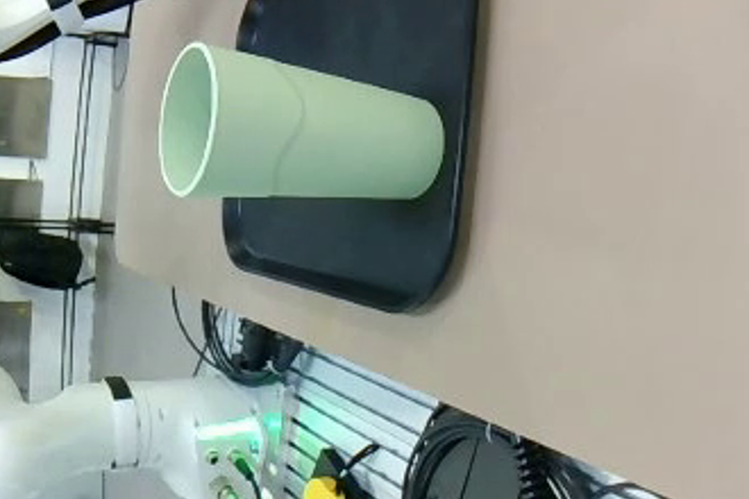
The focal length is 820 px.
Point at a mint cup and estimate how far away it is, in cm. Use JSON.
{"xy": [250, 125], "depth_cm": 42.0}
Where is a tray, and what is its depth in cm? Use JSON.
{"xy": [382, 10], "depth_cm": 54.9}
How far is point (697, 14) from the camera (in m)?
0.33
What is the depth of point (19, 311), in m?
4.12
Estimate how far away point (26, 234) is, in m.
3.91
